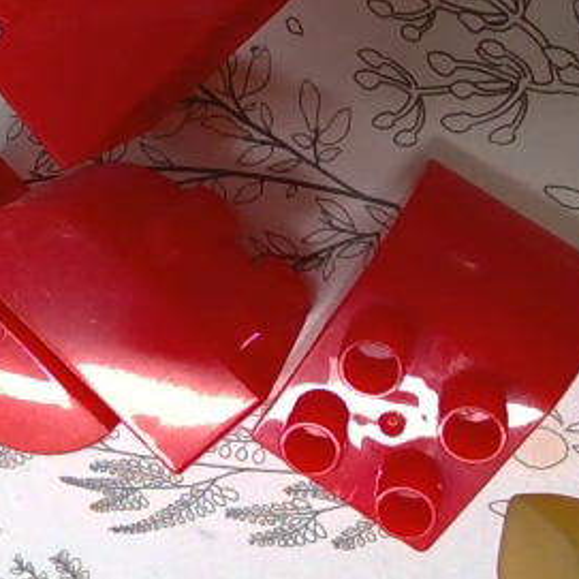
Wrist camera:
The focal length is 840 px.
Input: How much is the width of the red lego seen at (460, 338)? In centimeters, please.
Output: 3.1 centimeters
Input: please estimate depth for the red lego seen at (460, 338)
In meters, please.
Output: 0.114 meters
